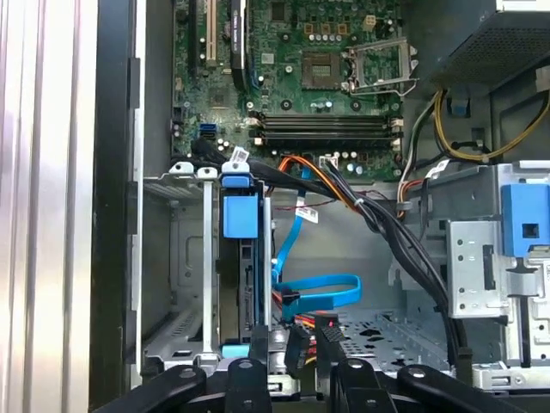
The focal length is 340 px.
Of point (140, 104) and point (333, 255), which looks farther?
point (333, 255)

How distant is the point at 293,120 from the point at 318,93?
43 millimetres

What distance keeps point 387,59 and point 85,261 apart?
0.393 metres

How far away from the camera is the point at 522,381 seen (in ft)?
0.678

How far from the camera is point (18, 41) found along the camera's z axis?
1.236ft

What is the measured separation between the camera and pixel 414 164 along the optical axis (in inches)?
14.13

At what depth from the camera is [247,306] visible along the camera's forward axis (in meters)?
0.218

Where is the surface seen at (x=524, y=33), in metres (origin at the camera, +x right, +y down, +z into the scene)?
(0.190, -0.135, 0.255)

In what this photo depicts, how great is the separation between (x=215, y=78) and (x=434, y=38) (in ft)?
0.714

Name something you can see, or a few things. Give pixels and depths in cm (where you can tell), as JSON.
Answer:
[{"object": "metal drive cage", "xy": [176, 259], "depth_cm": 36.3}, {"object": "disk", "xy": [238, 259], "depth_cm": 21.8}, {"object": "looped blue cable", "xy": [318, 298]}]

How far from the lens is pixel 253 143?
0.356 m

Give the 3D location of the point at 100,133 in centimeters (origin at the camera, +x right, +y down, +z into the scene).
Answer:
(-10.1, -4.5, 19.7)

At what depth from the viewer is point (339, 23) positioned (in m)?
0.370

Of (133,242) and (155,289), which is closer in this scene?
(133,242)

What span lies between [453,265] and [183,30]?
1.131ft

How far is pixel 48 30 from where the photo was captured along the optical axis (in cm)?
37.9

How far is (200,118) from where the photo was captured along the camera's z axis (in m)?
0.358

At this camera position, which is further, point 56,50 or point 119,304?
point 56,50
